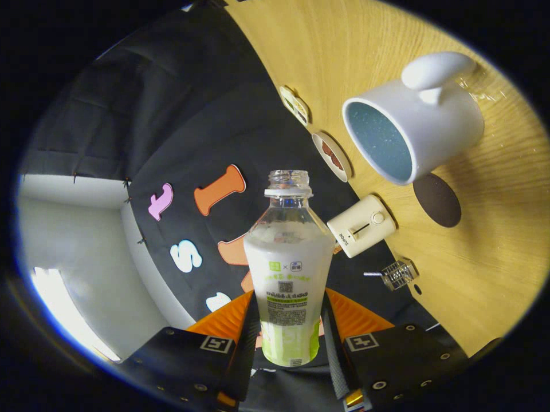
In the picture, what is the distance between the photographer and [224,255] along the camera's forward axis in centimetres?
80.6

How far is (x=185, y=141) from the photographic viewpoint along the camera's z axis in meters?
0.960

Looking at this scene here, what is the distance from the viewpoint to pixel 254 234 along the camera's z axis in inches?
4.27

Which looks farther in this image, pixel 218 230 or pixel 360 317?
pixel 218 230

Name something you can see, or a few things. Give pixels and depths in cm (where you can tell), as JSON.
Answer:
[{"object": "wooden table", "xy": [497, 246]}, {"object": "metal stem", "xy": [373, 274]}, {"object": "bottle", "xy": [287, 269], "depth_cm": 9.6}, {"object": "white cup", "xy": [417, 132], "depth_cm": 5.3}, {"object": "dark round coaster", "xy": [437, 199], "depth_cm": 16.1}, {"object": "cream toaster-like box", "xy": [361, 225], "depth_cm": 37.6}]

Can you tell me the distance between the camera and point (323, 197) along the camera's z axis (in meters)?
0.680

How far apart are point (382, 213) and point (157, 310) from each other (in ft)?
8.878

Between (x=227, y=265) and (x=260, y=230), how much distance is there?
79.3cm

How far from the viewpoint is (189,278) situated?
3.002ft

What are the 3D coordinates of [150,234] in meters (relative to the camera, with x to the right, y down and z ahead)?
(-0.848, 0.207, 1.062)

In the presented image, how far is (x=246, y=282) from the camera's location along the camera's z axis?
0.773m

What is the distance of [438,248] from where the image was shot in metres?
0.211

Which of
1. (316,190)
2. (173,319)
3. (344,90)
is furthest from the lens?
(173,319)

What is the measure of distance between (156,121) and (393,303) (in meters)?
1.762

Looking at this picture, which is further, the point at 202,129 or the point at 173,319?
the point at 173,319

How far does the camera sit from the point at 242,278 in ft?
2.560

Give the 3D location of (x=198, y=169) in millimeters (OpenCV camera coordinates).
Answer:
(-399, -218, 905)

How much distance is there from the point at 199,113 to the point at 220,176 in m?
0.543
